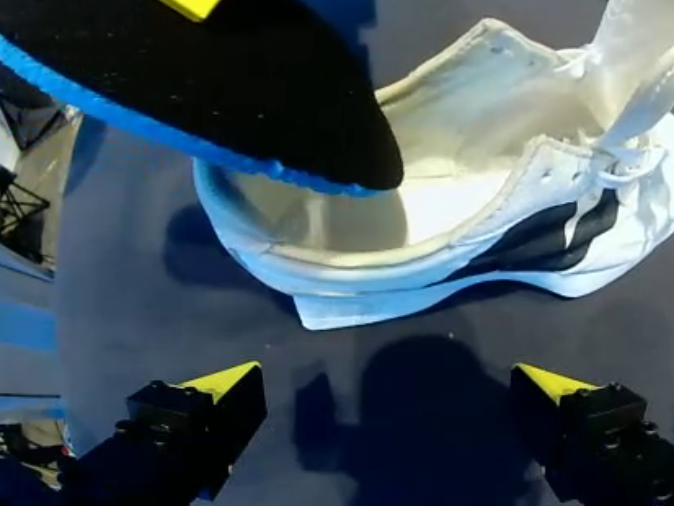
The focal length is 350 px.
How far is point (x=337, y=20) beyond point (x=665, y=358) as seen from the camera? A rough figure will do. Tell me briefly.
Close to 131 millimeters.
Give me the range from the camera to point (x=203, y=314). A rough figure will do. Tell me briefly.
219 millimeters.
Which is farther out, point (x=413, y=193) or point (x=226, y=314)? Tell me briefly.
I'd go with point (x=226, y=314).
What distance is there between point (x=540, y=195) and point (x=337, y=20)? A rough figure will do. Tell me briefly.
Best guess: 276 millimeters.
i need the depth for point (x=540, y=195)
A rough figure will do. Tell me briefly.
It's 93 millimeters away.
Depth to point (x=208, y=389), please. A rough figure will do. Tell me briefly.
The camera is 85 millimeters from point (x=208, y=389).
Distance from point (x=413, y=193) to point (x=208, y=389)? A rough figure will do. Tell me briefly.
Straight line: 131 millimeters.
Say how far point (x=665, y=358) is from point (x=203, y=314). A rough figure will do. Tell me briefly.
Somewhere around 313 millimeters.
